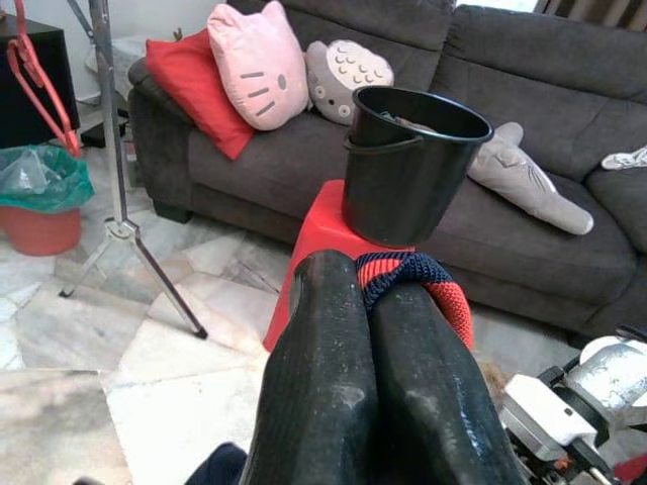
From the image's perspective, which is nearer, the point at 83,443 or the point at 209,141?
the point at 83,443

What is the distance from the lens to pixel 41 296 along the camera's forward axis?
109.0 cm

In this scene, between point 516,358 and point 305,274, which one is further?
point 516,358

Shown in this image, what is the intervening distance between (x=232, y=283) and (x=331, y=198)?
47.5 centimetres

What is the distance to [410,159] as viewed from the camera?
0.792 meters

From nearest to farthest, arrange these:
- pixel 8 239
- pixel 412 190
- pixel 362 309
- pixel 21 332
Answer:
pixel 362 309 → pixel 412 190 → pixel 21 332 → pixel 8 239

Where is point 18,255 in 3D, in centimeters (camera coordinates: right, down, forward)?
(-90.1, 4.1, 118.0)

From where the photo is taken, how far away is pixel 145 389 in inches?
37.89

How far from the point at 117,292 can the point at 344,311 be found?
1.258 metres

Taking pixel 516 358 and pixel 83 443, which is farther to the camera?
pixel 516 358

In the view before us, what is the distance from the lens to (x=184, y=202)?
1.395m

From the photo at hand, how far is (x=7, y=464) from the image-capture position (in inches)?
31.22

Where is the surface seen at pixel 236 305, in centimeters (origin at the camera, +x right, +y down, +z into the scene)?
(-27.7, 19.5, 123.0)

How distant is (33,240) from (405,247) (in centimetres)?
103.1

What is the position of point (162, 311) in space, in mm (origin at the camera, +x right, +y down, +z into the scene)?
(-466, 199, 1145)

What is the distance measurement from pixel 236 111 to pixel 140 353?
0.719 metres

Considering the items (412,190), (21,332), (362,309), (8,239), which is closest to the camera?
(362,309)

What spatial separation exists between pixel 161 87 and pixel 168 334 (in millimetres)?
705

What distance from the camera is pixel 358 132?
85.2cm

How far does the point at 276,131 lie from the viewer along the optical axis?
4.150 feet

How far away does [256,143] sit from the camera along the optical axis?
1245mm

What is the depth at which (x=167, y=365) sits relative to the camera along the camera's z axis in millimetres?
1023

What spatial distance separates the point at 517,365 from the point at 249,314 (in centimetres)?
86.6
